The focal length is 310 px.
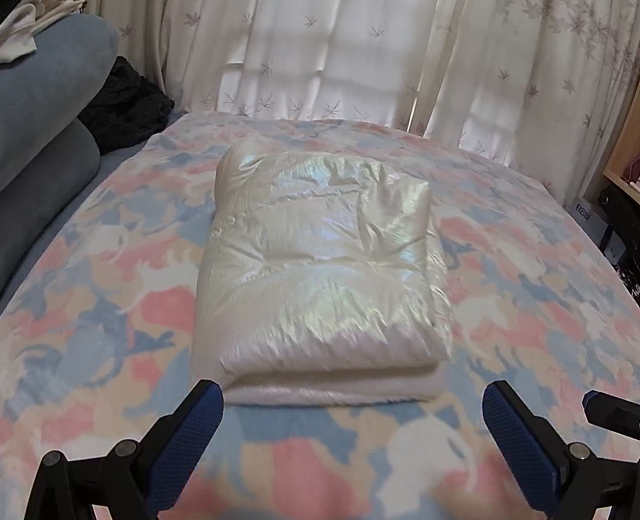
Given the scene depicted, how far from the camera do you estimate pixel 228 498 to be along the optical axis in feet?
0.692

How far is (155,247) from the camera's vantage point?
0.456m

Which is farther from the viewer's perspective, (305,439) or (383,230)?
(383,230)

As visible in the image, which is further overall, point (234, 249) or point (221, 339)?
point (234, 249)

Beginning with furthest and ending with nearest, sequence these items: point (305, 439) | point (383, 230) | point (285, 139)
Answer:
point (285, 139) → point (383, 230) → point (305, 439)

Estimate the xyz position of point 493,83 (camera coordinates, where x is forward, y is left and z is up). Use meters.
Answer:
(0.967, -0.671, 0.744)

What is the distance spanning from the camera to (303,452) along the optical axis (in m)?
0.259

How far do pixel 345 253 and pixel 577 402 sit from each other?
0.405 metres

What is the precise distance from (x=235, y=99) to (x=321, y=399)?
47.81 inches

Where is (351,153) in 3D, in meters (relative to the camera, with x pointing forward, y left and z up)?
(0.843, -0.084, 0.303)

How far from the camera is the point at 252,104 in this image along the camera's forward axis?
1.134 metres

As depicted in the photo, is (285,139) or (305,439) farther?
(285,139)

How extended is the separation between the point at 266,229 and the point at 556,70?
128.7 cm

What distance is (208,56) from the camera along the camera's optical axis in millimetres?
934

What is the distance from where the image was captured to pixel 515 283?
514 mm

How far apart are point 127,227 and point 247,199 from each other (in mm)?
284

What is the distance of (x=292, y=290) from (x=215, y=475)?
0.193 meters

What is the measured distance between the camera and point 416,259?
307mm

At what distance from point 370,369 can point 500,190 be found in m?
0.841

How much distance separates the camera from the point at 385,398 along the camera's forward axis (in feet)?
0.961

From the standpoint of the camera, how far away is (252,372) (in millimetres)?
258

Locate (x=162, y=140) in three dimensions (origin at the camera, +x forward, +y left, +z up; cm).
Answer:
(75.6, 45.0, 34.8)

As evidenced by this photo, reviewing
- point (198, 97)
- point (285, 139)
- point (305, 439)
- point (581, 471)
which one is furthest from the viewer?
point (198, 97)
